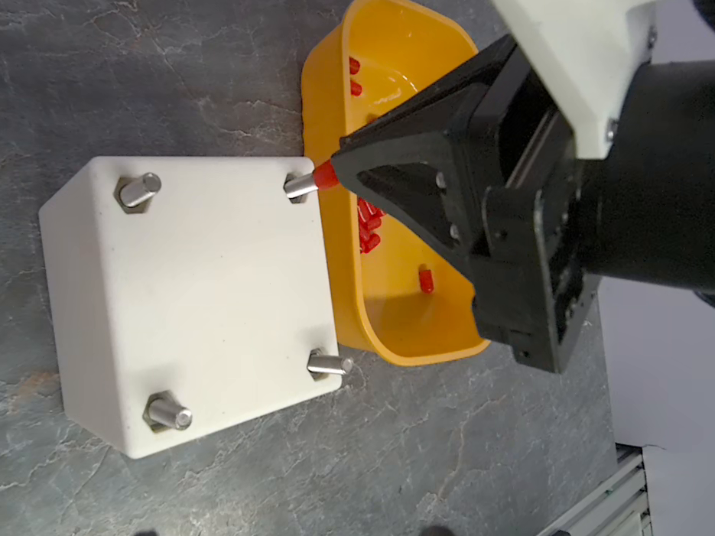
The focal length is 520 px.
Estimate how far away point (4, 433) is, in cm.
26.2
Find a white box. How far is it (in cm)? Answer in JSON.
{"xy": [192, 299], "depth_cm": 20.9}
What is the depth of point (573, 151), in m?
0.119
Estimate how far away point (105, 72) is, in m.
0.306
